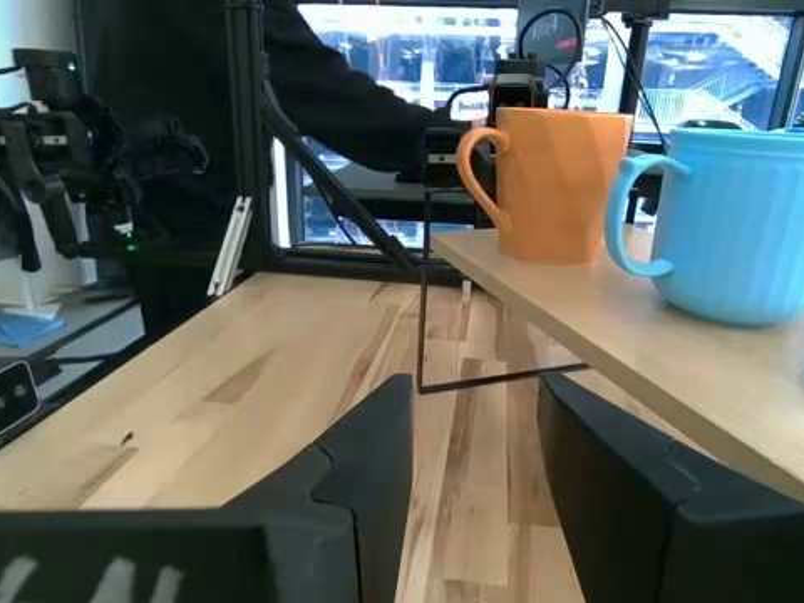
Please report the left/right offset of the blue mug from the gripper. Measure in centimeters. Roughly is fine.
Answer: Around 13 cm right.
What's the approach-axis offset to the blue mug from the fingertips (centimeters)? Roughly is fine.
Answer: Approx. 15 cm.
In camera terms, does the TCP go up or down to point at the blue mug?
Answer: It's up.
